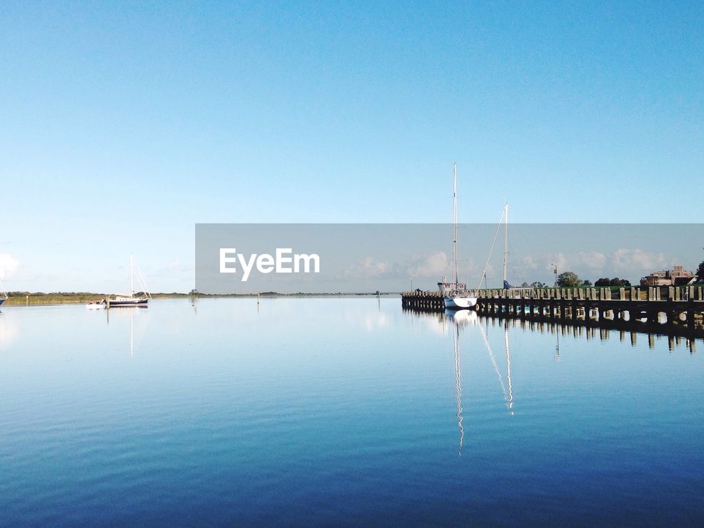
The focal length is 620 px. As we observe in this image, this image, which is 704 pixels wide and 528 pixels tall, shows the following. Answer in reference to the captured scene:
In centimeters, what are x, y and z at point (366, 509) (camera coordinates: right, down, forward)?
(26, 451, 1148)

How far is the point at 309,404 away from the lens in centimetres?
2261

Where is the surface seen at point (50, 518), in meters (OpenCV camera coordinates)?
(-5.47, 4.63, 11.16)

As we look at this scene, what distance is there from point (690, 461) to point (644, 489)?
272cm

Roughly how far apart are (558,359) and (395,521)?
27317 millimetres

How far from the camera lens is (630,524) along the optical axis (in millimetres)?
10630

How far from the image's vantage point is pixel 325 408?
21788 millimetres

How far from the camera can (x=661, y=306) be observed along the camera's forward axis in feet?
164

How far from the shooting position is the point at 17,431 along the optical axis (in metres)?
18.4

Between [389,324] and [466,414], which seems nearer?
[466,414]

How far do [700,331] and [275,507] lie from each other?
44.2 meters

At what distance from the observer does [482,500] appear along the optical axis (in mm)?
11885

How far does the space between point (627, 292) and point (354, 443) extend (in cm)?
5242

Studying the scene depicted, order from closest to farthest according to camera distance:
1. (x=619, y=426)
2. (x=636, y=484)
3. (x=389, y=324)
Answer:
(x=636, y=484), (x=619, y=426), (x=389, y=324)

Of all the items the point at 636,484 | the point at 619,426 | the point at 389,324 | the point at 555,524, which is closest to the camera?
the point at 555,524

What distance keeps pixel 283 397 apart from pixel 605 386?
43.1 ft

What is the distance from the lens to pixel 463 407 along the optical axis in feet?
71.7

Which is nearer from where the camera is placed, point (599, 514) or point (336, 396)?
point (599, 514)

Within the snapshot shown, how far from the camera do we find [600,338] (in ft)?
160

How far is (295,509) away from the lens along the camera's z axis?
1156cm

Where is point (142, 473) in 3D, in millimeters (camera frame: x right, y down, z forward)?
(-4734, 4739, 13928)

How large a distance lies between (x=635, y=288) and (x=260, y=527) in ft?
228

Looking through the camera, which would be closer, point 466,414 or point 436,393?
point 466,414
